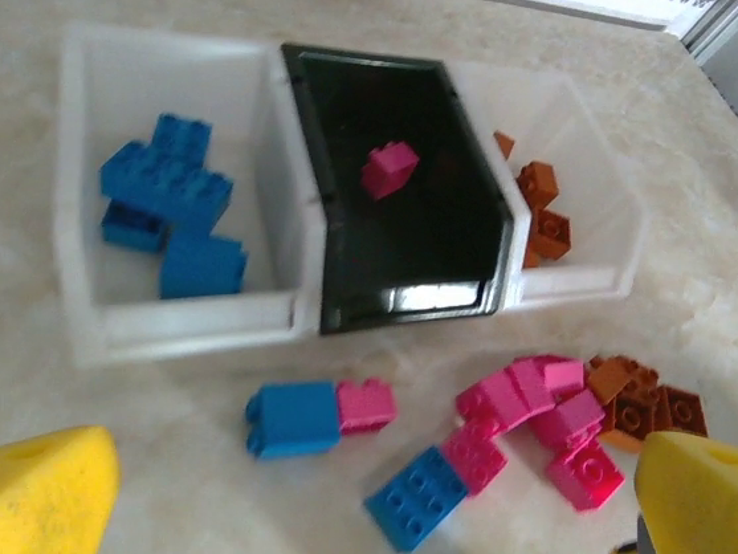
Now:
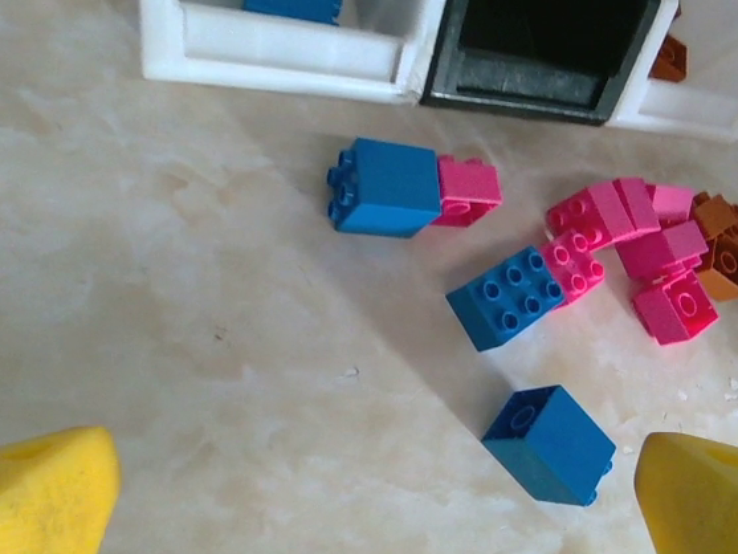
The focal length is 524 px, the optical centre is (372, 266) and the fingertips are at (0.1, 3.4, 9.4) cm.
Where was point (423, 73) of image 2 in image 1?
[316, 315]
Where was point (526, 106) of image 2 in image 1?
[416, 318]
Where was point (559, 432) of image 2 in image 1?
out of view
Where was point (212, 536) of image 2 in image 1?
out of view
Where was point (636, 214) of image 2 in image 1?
[529, 396]
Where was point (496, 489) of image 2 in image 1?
out of view
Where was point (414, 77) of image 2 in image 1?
[308, 320]
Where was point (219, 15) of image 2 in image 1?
[134, 311]
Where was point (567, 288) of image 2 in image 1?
[470, 481]
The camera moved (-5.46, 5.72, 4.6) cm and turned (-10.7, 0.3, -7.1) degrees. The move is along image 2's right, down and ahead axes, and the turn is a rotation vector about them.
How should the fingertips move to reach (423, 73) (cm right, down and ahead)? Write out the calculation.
In image 1: (316, 315)
Lens distortion: small
Corrected for the turn = (316, 315) rotated by (10.7, -0.3, 7.1) degrees = (314, 210)
Shift in y = 210 - 73 = 137 px
Pixels from centre = 210 - 266 = -56 px
Depth = (focal length * move down - pixels from centre * move ahead) / shift = (524 * 5.72 - (-56) * 4.6) / 137 = (2997.28 - (-257.6)) / 137 = 3254.88 / 137 = 23.8 cm
Right of the camera = (x - centre x) * depth / focal length = (423 - 372) * 23.8 / 524 = 2.3 cm
Down from the camera = (y - centre y) * depth / focal length = (73 - 266) * 23.8 / 524 = -8.8 cm
From the fingertips = (right, down, depth) - fingertips = (2.3, -8.8, 23.8) - (0.1, 3.4, 9.4) = (2.2, -12.2, 14.4) cm
Between the fingers? no
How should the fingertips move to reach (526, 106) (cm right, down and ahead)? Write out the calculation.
In image 1: (416, 318)
Lens distortion: small
Corrected for the turn = (416, 318) rotated by (10.7, -0.3, 7.1) degrees = (412, 225)
Shift in y = 225 - 106 = 119 px
Pixels from centre = 225 - 266 = -41 px
Depth = (focal length * move down - pixels from centre * move ahead) / shift = (524 * 5.72 - (-41) * 4.6) / 119 = (2997.28 - (-188.6)) / 119 = 3185.88 / 119 = 26.8 cm
Right of the camera = (x - centre x) * depth / focal length = (526 - 372) * 26.8 / 524 = 7.9 cm
Down from the camera = (y - centre y) * depth / focal length = (106 - 266) * 26.8 / 524 = -8.2 cm
From the fingertips = (right, down, depth) - fingertips = (7.9, -8.2, 26.8) - (0.1, 3.4, 9.4) = (7.8, -11.6, 17.4) cm
Between the fingers? no
